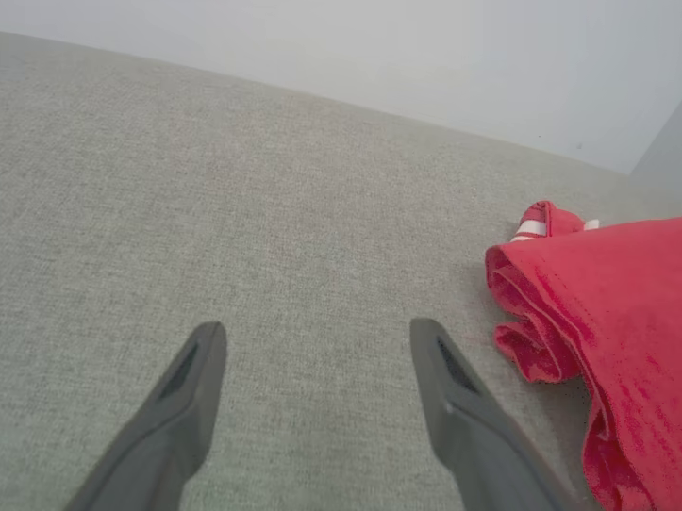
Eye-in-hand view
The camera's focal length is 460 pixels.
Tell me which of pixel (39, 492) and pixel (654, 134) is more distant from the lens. pixel (654, 134)
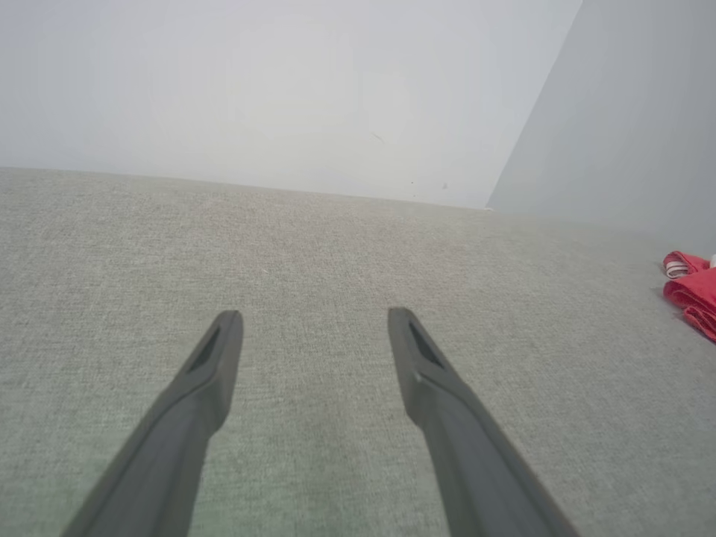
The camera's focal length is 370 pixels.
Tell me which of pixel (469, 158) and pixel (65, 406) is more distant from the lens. pixel (469, 158)
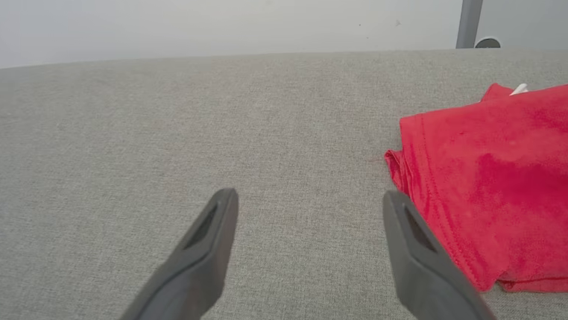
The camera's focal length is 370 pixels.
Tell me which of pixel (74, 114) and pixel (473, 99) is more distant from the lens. pixel (74, 114)
